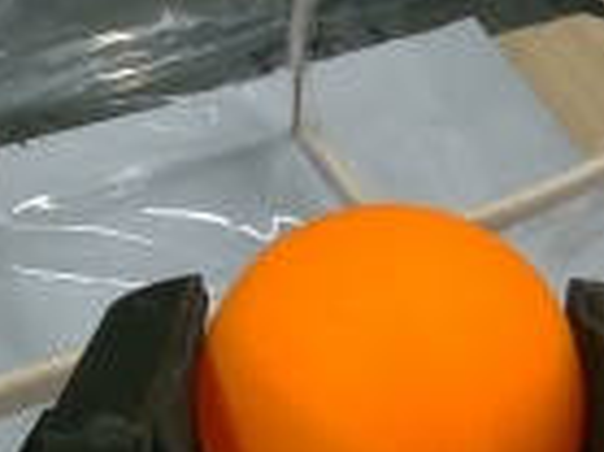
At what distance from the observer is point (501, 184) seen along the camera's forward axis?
0.445 meters

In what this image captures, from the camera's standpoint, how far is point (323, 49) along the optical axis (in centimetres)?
47.2

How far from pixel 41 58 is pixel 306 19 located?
0.105m

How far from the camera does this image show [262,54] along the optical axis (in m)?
0.453

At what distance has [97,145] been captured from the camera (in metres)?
0.429

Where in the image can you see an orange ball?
[388,402]

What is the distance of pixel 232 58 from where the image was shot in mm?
446

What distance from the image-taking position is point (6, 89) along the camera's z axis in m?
0.361

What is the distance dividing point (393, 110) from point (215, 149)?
3.59 inches

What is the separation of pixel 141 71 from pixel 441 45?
0.547 feet

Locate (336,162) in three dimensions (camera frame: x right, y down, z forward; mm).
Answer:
(16, -28, 436)

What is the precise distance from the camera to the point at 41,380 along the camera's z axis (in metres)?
0.131

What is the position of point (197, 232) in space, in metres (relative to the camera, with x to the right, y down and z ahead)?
(-0.045, 0.003, 0.409)

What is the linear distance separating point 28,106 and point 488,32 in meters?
0.252

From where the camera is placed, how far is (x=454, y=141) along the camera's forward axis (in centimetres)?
45.8
